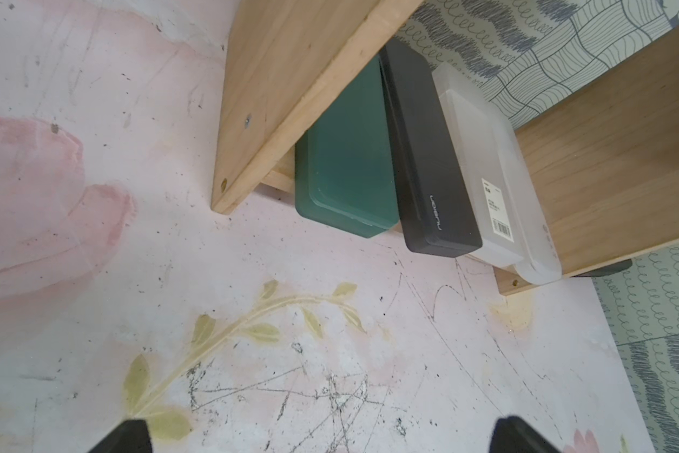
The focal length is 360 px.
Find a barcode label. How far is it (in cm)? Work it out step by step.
Location: (495, 199)
Endpoints: (490, 183), (504, 237)
Apparent size = sqrt((504 - 490)^2 + (237 - 183)^2) = 56 px
Physical size: about 5.3 cm
Depth = focal length * physical size / apparent size = 360 * 5.3 / 56 = 34.1 cm
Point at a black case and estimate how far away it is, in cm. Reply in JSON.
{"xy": [437, 220], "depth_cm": 27.4}
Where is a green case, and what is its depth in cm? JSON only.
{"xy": [344, 161], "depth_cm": 23.4}
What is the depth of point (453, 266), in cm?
43.4
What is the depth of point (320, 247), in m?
0.32
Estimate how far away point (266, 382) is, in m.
0.24
